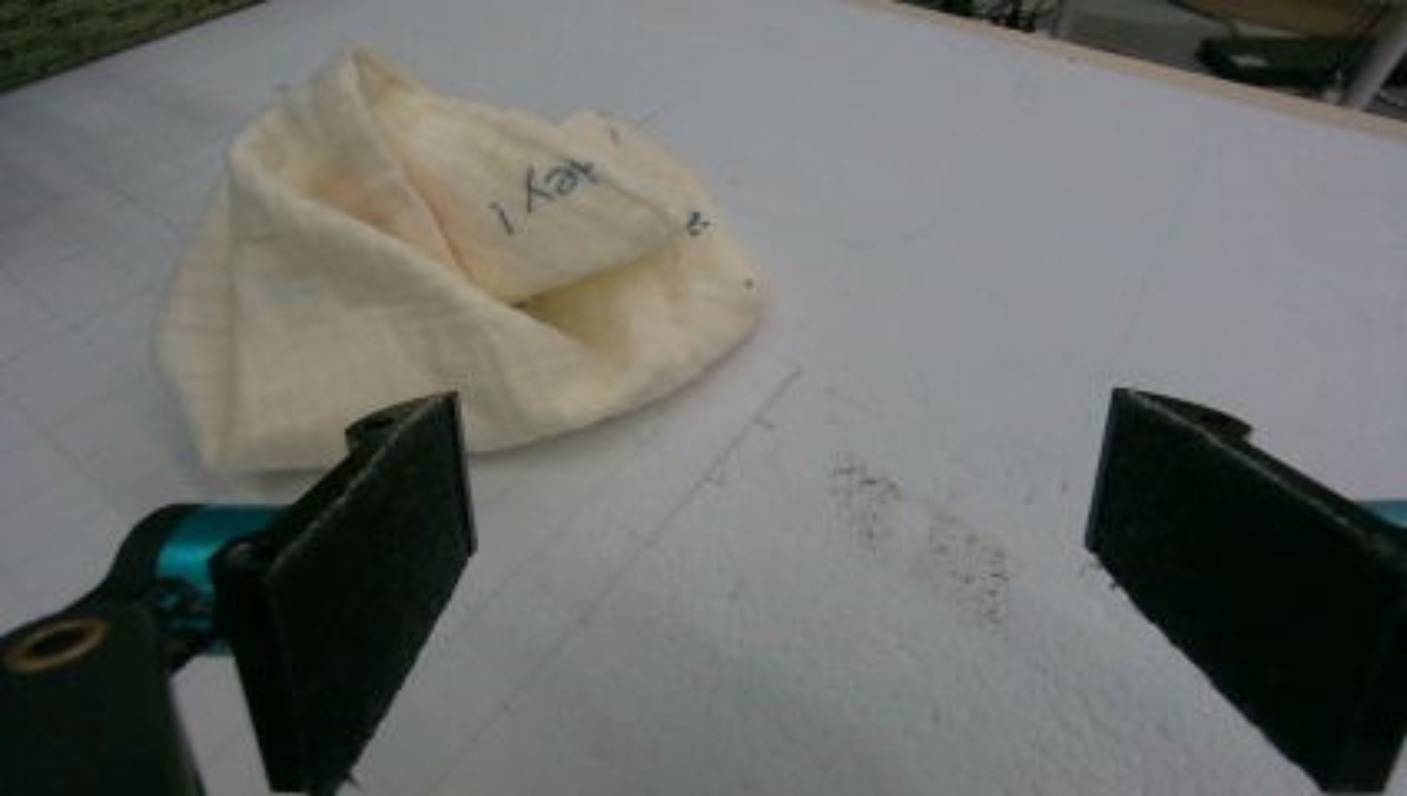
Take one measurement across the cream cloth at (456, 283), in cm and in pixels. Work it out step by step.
True size ≈ 9.1 cm
Edges: (438, 96), (472, 449)
Apparent size = √((472 - 438)² + (449 - 96)²) = 355 px
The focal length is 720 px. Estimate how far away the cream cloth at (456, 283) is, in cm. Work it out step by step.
Depth = focal length · true size / apparent size = 720 · 9.1 / 355 = 18.5 cm
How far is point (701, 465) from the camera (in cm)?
18.8
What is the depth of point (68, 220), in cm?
26.5
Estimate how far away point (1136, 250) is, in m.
0.250
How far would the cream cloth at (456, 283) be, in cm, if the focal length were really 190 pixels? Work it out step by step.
Depth = focal length · true size / apparent size = 190 · 9.1 / 355 = 4.9 cm
